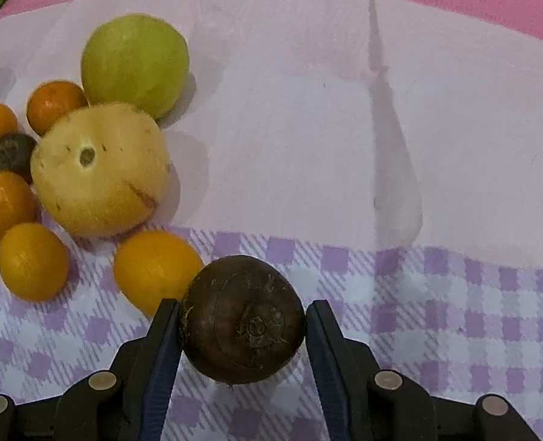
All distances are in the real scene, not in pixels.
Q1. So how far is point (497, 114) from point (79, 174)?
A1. 25.0 cm.

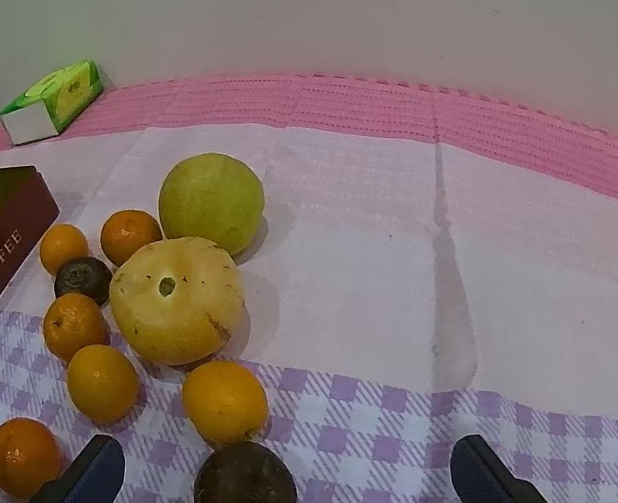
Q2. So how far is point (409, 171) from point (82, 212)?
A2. 27.0 cm.

